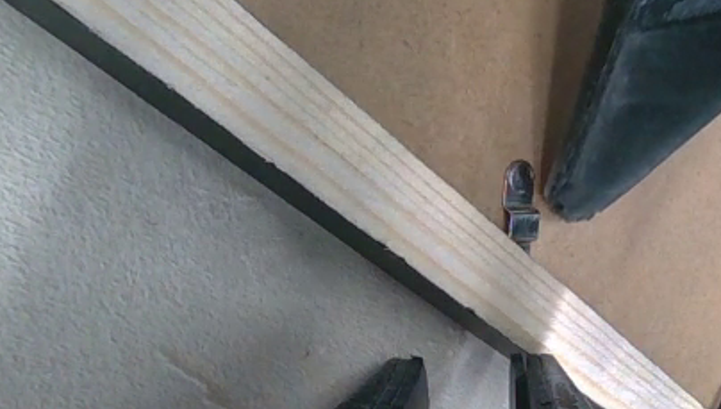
Q: Find the depth of the surface at (x=468, y=402). A rough figure will do.
A: 16 centimetres.
Q: Find the depth of the surface at (x=368, y=358). A rough figure will do.
A: 15 centimetres.
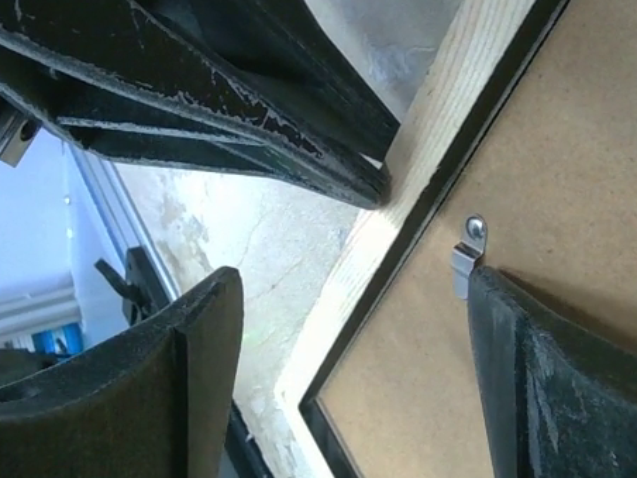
Q: Find the depth of the surface at (x=426, y=209). A rough figure will do.
A: 16 centimetres.
Q: Find the depth of the surface at (x=236, y=37). A rough figure will do.
A: 14 centimetres.
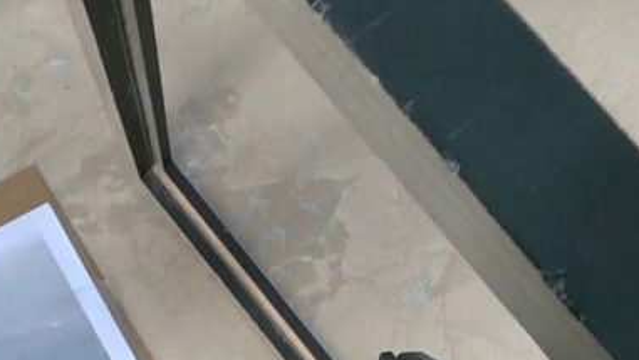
Q: Find the depth of the surface at (x=579, y=168). A rough figure will do.
A: 9 centimetres.
Q: Find the depth of the surface at (x=225, y=354). A rough figure will do.
A: 40 centimetres.
